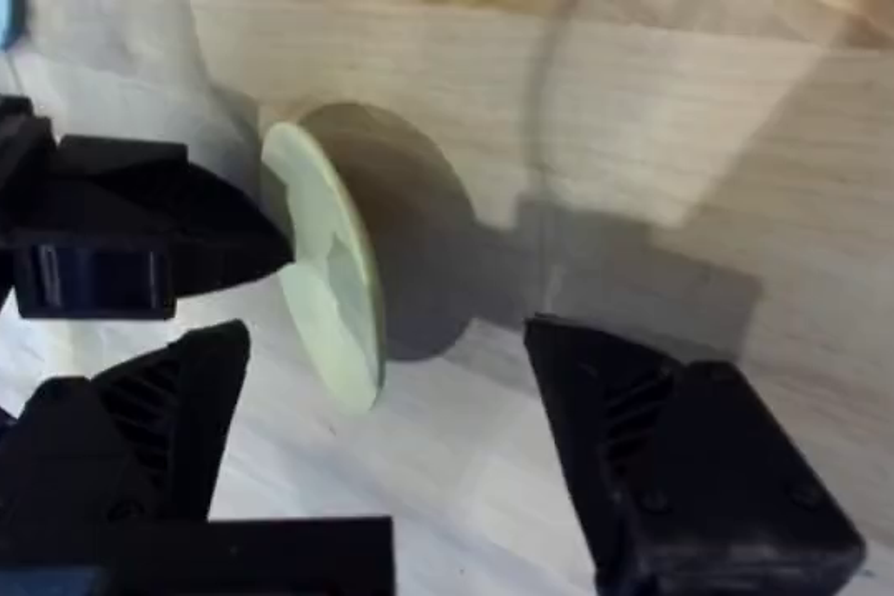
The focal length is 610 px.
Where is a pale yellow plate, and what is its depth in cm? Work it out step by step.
Pixel: (330, 282)
Edge pixels: (295, 124), (358, 409)
Size in pixels = √((358 - 295)² + (409 - 124)²) = 292 px
True size ≈ 10.7 cm
Distance from the camera = focal length · true size / size in pixels = 610 · 10.7 / 292 = 22.4 cm
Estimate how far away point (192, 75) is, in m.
0.272
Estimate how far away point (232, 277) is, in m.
0.248
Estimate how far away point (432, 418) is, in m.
0.277
